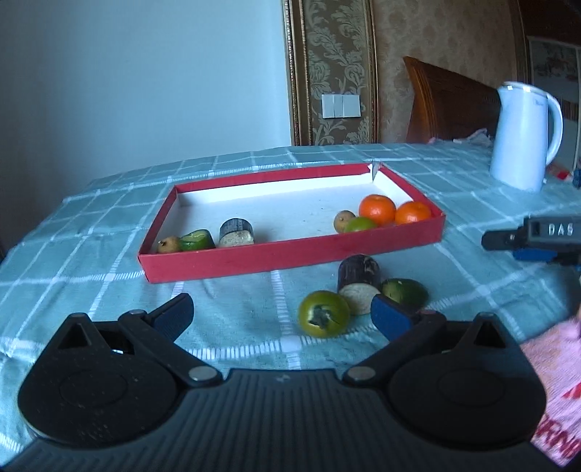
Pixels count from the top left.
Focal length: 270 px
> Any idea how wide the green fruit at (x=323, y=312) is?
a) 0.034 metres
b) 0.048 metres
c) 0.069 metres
a
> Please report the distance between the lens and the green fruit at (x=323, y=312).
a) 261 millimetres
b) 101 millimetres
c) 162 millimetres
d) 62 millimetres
c
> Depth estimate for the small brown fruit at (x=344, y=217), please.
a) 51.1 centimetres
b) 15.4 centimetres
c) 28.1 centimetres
c
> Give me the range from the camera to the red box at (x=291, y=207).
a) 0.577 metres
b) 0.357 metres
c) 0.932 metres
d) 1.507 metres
b
